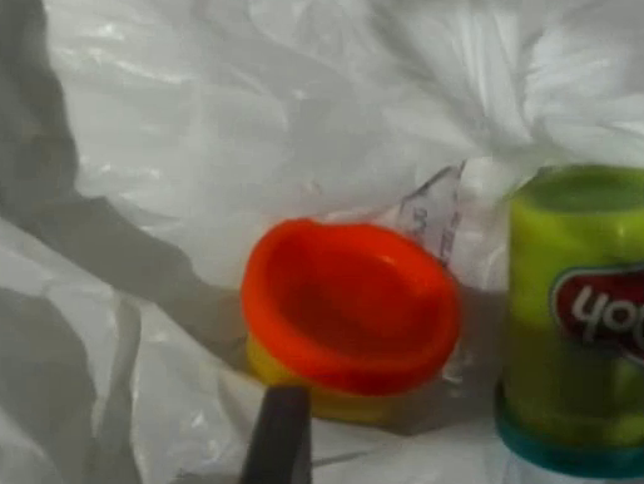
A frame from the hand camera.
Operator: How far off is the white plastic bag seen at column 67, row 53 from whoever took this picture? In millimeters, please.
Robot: 220 millimeters
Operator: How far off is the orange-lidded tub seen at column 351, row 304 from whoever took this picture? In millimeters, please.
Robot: 218 millimeters
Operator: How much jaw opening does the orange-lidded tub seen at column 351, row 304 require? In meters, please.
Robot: 0.049 meters
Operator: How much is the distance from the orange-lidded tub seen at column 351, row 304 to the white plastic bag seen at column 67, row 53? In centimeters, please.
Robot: 9.1 centimeters
